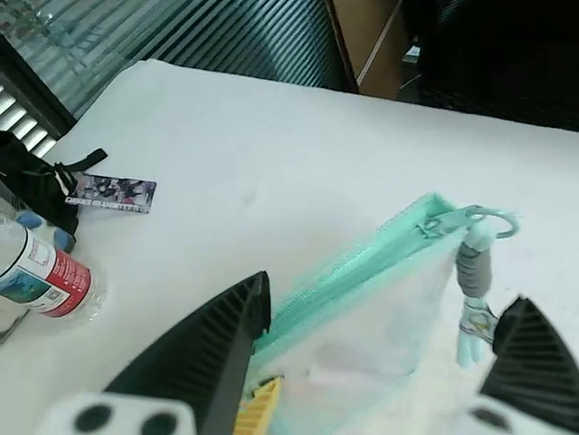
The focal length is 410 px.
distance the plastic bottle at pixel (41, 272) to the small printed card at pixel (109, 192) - 18.1 cm
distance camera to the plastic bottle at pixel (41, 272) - 38.4 cm
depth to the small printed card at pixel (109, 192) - 54.4 cm
